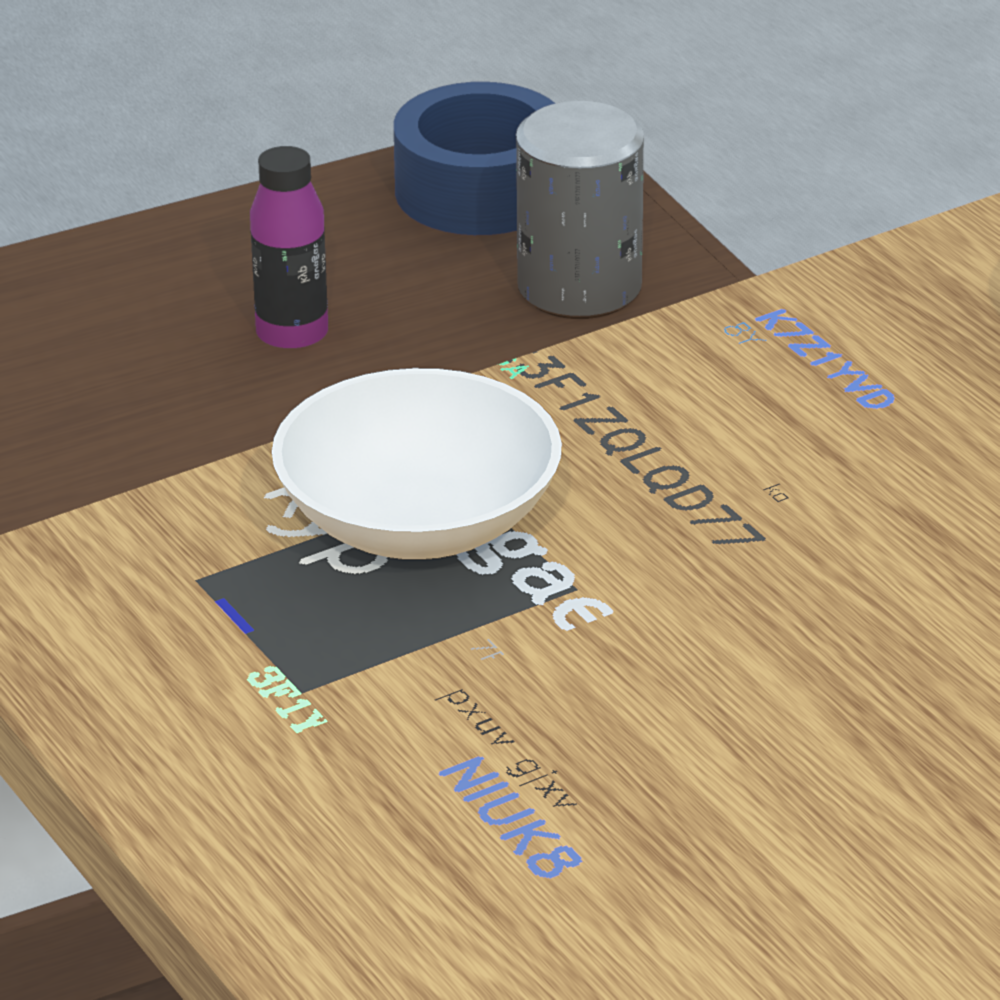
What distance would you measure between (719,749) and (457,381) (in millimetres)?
178

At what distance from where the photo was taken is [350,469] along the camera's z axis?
4.134ft

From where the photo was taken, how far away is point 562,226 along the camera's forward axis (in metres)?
2.29

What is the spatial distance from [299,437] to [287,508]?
0.077 ft

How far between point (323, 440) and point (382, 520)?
3.6 cm

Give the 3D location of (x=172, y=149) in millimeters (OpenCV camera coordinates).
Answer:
(-277, -296, 3340)

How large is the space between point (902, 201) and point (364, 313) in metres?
1.01

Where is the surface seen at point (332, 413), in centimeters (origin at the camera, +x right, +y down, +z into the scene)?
(-5.3, -2.8, 126.1)

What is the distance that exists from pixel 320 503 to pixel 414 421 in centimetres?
4.9

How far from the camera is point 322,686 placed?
1178mm

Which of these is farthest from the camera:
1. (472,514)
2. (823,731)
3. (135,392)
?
(135,392)

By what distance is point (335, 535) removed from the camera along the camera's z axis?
1214 mm

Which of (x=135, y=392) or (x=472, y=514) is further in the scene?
(x=135, y=392)

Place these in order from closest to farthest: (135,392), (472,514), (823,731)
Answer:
(823,731) < (472,514) < (135,392)

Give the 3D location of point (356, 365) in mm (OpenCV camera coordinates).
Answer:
(-83, -78, 2295)

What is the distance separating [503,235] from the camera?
241.2cm

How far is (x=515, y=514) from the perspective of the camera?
3.970ft

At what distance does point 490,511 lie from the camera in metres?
1.25

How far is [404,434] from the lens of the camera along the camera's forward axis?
126.9 cm

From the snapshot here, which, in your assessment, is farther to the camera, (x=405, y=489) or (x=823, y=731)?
(x=405, y=489)

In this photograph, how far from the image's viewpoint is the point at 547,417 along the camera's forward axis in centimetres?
124.7

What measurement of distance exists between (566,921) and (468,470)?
21.5 cm

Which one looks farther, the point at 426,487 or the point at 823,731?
the point at 426,487
